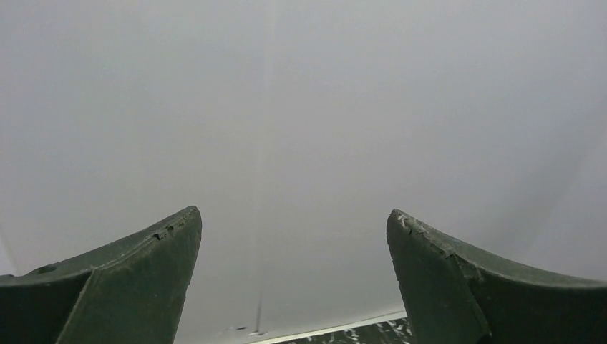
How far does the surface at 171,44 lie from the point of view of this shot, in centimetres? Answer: 41.2 cm.
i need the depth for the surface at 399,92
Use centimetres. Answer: 53.9 cm.
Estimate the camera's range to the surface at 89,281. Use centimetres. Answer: 6.3 cm.
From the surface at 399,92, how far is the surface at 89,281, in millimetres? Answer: 550 mm.
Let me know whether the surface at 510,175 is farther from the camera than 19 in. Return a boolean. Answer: True
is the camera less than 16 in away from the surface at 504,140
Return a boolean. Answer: False
